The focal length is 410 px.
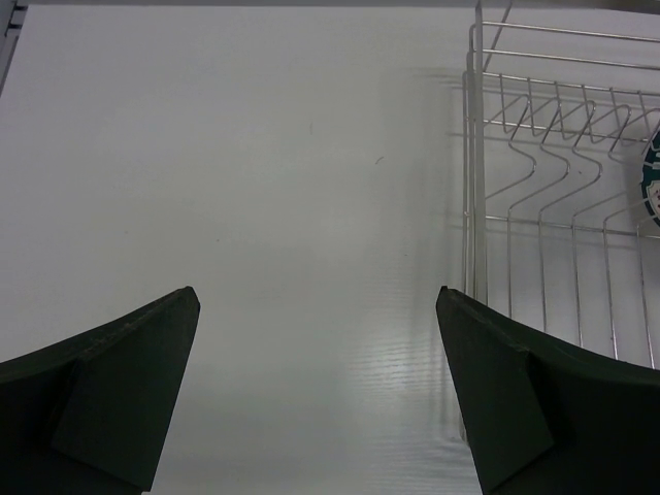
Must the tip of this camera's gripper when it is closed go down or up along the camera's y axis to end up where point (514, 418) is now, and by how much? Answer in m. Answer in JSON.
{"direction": "down", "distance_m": 0.020}

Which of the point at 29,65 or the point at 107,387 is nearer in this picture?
the point at 107,387

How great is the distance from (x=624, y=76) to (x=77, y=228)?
61.7cm

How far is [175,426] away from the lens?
1.079ft

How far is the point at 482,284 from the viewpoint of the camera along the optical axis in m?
0.375

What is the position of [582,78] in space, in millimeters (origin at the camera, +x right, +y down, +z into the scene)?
(288, -196, 464)

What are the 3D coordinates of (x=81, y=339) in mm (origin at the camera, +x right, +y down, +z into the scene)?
(-60, 22, 95)

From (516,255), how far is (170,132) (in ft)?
1.220

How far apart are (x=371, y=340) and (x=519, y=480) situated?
0.883ft

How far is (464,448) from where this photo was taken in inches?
12.92

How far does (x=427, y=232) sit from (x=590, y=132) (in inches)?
8.75

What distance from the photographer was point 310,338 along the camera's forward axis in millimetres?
355

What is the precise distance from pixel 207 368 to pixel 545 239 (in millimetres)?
337

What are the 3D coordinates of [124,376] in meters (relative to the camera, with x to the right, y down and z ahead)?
(-0.052, 0.032, 0.099)

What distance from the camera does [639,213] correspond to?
0.405 m

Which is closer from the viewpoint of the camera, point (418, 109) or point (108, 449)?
point (108, 449)

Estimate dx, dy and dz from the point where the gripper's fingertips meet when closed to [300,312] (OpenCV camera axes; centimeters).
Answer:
(-2.3, 4.0, 21.4)

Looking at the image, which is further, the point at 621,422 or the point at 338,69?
the point at 338,69

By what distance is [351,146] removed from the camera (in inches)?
16.62

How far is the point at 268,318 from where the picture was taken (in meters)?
0.360

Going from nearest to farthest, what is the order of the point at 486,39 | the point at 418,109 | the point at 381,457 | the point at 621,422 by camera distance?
the point at 621,422
the point at 381,457
the point at 418,109
the point at 486,39

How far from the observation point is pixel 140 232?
38.5cm

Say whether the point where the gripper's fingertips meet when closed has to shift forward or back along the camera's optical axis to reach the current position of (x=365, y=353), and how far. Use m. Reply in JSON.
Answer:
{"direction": "forward", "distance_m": 0.203}

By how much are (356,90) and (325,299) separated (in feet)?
0.782

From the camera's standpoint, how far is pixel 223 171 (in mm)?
409

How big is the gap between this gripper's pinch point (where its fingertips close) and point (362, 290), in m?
0.225

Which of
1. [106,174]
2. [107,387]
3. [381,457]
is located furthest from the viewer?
[106,174]
